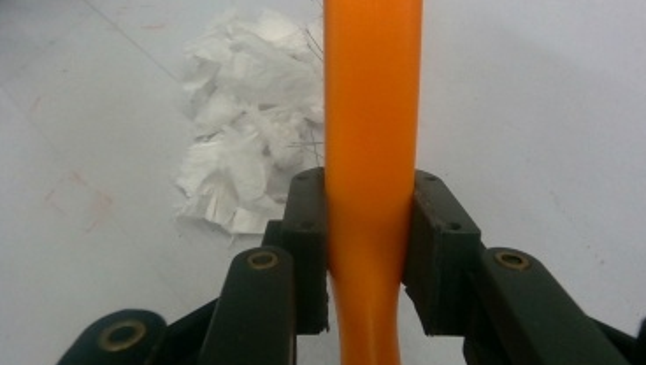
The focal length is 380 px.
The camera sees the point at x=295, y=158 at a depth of 0.229 m.
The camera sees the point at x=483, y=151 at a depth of 0.217 m.
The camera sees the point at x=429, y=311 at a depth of 0.078 m.
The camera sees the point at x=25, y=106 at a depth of 0.281 m.
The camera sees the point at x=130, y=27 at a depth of 0.295 m.
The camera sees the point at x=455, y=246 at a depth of 0.074 m.
